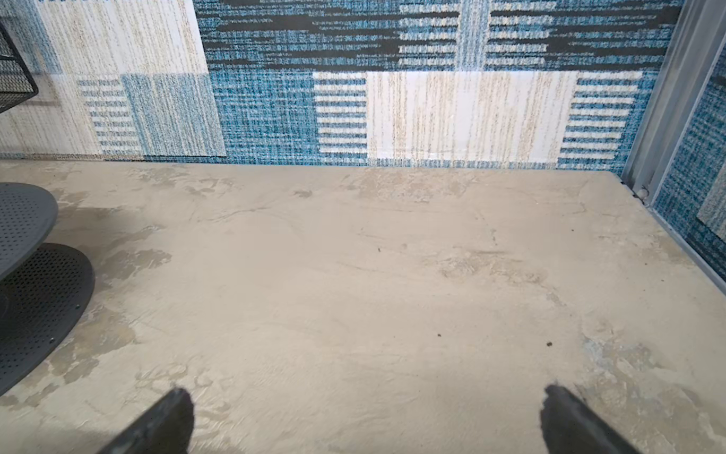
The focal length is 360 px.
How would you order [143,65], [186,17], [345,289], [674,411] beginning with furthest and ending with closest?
[143,65] > [186,17] > [345,289] > [674,411]

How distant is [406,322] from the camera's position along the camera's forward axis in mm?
272

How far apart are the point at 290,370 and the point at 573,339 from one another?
0.198m

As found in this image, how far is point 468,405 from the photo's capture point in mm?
222

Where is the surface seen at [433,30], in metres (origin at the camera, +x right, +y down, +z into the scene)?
(0.083, -0.218, 0.413)

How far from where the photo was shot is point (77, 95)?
508 millimetres

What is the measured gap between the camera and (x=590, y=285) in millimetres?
294

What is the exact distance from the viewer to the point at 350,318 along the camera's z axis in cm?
27.6

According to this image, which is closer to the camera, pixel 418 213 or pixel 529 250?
pixel 529 250

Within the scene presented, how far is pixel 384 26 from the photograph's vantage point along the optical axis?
0.416 m

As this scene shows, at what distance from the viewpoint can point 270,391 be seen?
0.234 m

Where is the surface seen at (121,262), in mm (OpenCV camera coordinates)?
(-224, 30, 336)

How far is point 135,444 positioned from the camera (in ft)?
0.251

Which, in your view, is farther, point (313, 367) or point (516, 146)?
point (516, 146)

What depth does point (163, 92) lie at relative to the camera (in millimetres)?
493

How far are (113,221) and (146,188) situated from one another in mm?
68

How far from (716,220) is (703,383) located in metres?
0.221

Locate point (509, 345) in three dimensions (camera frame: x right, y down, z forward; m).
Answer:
(0.102, 0.077, 0.253)

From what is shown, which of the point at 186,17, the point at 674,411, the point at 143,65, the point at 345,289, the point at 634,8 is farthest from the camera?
the point at 143,65

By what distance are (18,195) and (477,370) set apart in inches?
15.15

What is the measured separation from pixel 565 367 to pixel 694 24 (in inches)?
14.62

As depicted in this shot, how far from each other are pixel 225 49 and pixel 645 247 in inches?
20.06

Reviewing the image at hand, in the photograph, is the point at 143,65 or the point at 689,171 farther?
the point at 143,65
